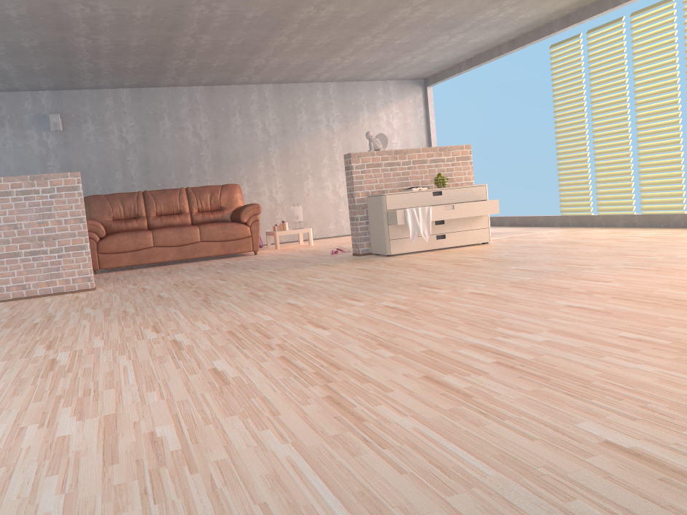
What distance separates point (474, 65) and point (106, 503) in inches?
353

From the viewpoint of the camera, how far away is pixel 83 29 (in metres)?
6.18

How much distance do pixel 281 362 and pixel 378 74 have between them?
825 cm

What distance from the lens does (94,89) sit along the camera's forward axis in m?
8.98

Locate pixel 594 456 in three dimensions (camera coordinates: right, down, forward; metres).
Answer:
(0.53, 0.42, 1.36)

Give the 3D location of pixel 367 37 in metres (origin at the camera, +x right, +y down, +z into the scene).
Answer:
(0.28, -2.60, 7.56)

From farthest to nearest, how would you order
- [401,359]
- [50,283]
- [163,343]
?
[50,283]
[163,343]
[401,359]

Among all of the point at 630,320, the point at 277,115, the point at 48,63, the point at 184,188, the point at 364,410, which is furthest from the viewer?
the point at 277,115

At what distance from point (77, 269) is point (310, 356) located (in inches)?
153

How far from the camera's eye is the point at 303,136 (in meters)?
10.1

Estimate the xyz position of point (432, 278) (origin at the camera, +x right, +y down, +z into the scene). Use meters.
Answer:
(0.60, 0.14, 4.37)

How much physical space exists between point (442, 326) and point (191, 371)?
108 centimetres

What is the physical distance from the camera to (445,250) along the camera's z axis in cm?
626

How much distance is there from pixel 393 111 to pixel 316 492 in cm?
978

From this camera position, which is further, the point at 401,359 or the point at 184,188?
the point at 184,188

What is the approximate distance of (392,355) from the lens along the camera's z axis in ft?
7.77

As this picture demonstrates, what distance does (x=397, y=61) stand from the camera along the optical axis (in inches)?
357

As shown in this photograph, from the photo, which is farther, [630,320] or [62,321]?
[62,321]

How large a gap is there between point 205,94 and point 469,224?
195 inches

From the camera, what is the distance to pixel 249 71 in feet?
28.8

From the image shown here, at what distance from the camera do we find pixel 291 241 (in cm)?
1010

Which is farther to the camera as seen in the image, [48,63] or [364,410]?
[48,63]

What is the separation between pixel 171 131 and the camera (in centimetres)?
938
